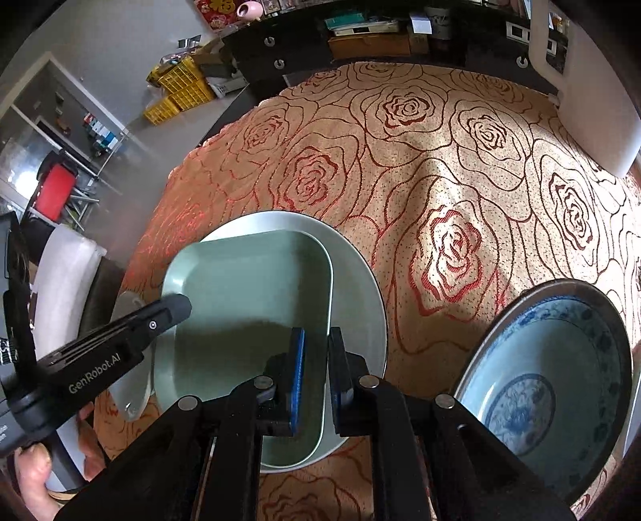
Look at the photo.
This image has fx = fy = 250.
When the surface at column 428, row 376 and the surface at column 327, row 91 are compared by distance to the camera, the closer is the surface at column 428, row 376.
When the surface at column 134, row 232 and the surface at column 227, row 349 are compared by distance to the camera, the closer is the surface at column 227, row 349.
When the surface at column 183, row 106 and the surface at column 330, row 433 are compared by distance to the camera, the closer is the surface at column 330, row 433.
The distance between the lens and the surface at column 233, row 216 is 225 millimeters.
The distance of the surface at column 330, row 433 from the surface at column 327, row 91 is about 357 millimeters.
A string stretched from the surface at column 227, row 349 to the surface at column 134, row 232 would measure 1410 millimeters.
